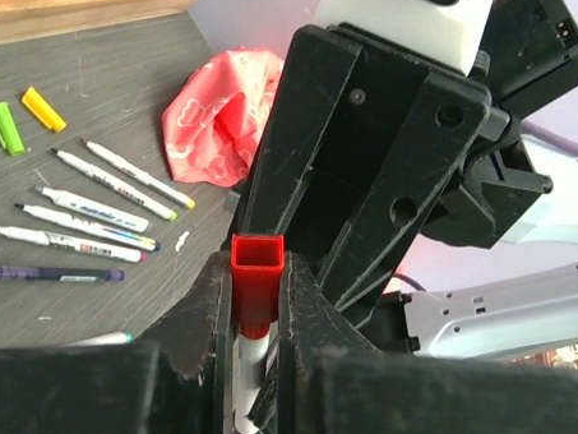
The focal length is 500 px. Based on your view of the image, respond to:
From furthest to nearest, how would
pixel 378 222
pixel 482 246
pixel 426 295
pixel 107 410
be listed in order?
pixel 426 295 > pixel 482 246 > pixel 378 222 > pixel 107 410

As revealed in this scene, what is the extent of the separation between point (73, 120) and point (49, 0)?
0.332 feet

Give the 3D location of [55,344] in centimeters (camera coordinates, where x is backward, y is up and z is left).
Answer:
(-34.3, -9.0, 16.5)

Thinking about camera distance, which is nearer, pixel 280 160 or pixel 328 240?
pixel 280 160

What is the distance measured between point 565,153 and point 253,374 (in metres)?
0.26

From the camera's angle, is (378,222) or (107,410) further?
(378,222)

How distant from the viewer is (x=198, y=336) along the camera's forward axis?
0.08 meters

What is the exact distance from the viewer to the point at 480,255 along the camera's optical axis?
30.18 inches

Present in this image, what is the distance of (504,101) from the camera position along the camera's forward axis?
245 mm

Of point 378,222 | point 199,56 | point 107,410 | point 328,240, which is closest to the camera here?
point 107,410

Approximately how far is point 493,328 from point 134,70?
441 millimetres

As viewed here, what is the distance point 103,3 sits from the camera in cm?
46.4

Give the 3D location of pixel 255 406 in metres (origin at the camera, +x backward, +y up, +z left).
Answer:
(-0.153, -0.058, 0.010)

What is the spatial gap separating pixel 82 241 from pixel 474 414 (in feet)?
1.29

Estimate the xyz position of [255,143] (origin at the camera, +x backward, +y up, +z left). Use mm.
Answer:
(-548, 81, 37)

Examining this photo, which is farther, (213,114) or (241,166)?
(241,166)

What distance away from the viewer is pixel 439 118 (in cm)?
16.1

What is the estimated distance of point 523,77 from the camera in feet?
0.76

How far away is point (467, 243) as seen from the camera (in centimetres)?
29.0

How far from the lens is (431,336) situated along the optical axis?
17.83 inches

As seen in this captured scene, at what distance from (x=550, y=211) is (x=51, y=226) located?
0.35m

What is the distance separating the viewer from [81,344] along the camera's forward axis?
1.167 feet

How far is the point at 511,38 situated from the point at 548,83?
3.4 cm
